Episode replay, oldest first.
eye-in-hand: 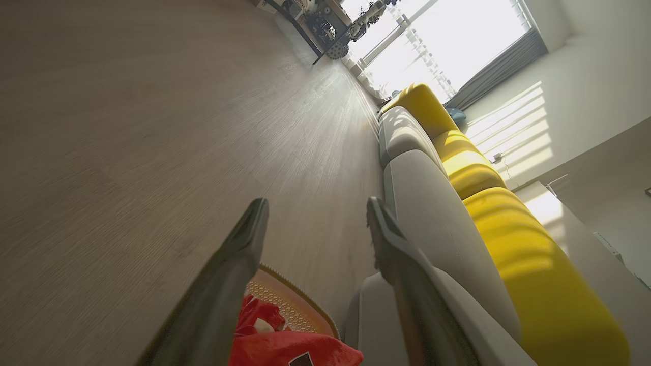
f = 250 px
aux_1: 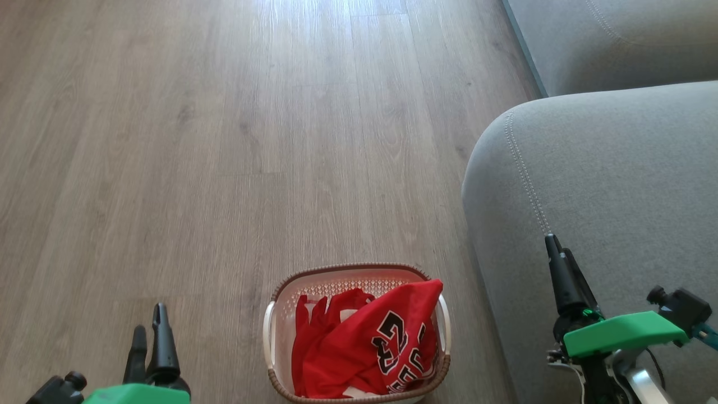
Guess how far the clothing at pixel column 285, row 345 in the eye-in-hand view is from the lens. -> In camera coordinates, the clothing at pixel column 285, row 345 in the eye-in-hand view has a depth of 0.43 m.
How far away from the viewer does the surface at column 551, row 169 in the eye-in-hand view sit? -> The surface at column 551, row 169 in the eye-in-hand view is at a depth of 1.96 m.
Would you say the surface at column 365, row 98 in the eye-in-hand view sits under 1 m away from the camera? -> No
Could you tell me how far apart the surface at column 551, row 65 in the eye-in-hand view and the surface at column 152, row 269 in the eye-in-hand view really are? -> Measured point to point, the surface at column 551, row 65 in the eye-in-hand view and the surface at column 152, row 269 in the eye-in-hand view are 4.36 m apart.
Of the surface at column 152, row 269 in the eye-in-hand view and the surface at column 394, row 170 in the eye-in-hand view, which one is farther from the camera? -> Of the two, the surface at column 394, row 170 in the eye-in-hand view and the surface at column 152, row 269 in the eye-in-hand view, the farther is the surface at column 394, row 170 in the eye-in-hand view.
